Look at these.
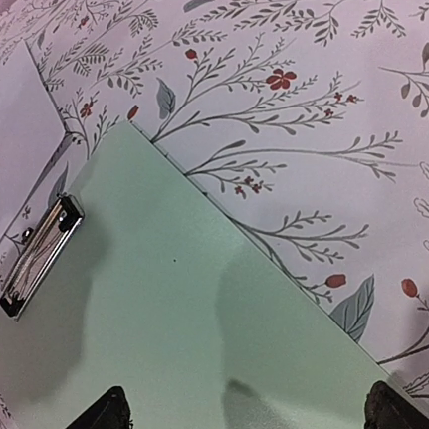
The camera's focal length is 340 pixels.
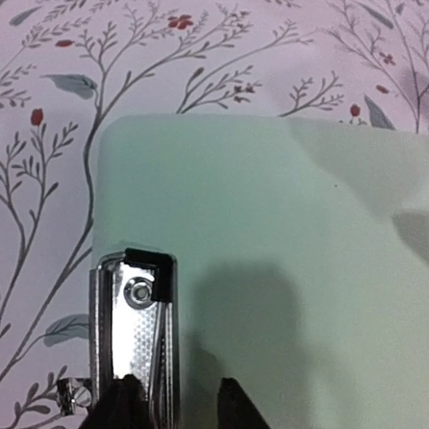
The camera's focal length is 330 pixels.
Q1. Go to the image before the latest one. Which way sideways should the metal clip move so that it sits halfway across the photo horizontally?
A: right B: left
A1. A: right

